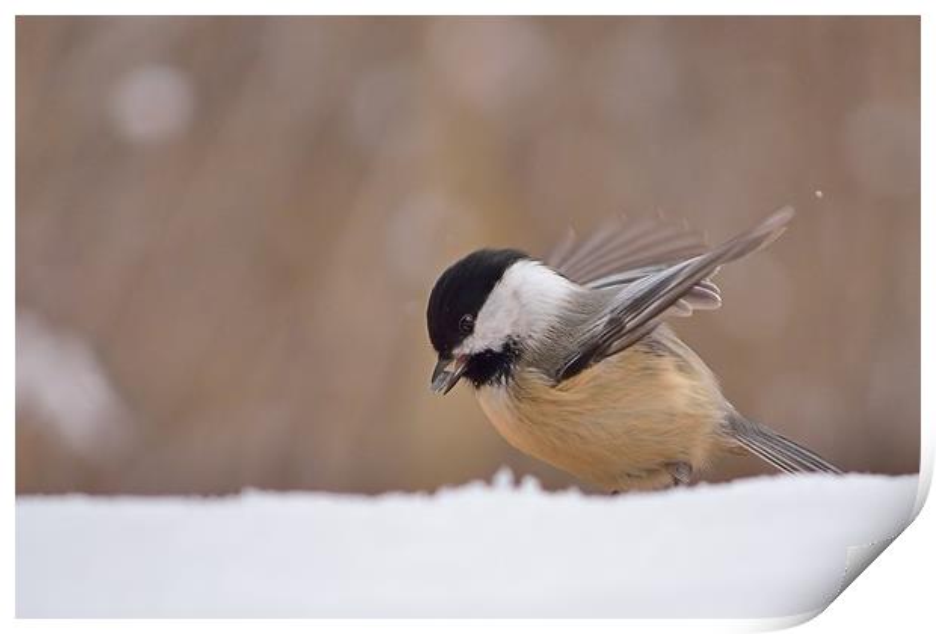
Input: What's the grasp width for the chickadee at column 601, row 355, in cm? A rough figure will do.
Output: 7cm
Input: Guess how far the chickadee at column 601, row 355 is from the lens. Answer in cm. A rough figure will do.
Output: 47cm
